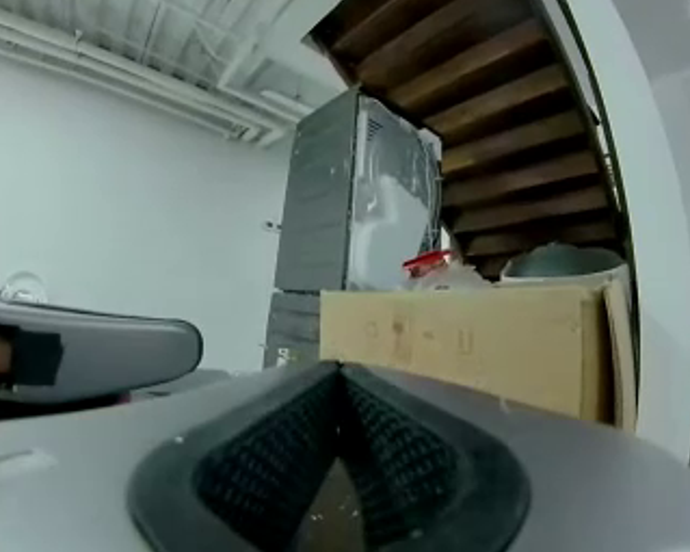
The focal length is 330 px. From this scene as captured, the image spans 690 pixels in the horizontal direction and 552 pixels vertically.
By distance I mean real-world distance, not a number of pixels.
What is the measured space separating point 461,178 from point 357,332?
6.304 ft

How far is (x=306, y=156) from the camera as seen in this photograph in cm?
135.3

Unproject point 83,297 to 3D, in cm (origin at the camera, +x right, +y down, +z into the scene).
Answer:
(-179.8, 22.6, 194.2)

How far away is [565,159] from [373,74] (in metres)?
1.27

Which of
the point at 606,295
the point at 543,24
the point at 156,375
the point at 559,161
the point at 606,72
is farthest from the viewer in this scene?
the point at 559,161

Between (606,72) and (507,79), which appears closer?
(606,72)

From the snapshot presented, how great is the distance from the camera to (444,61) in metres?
1.55

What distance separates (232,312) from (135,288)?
801 mm

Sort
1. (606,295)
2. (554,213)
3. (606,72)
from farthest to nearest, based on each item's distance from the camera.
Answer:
(554,213) > (606,72) > (606,295)

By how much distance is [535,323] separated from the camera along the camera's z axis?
370 mm

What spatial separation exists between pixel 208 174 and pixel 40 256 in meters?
1.44

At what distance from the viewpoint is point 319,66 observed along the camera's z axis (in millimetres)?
1818

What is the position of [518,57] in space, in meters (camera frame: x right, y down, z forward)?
(0.884, -1.050, 1.277)

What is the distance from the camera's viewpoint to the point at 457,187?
2207 millimetres

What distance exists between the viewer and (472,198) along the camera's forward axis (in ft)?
6.96

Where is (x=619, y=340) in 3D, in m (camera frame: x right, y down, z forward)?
(0.310, 0.088, 0.316)

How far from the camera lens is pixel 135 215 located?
85.63 inches

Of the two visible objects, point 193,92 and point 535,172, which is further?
point 193,92

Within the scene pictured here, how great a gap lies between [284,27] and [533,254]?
1.75m

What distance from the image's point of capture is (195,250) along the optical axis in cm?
249.2

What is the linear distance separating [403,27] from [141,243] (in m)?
2.32

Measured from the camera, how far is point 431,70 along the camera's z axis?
162.1 centimetres

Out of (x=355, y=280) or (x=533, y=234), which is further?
(x=533, y=234)
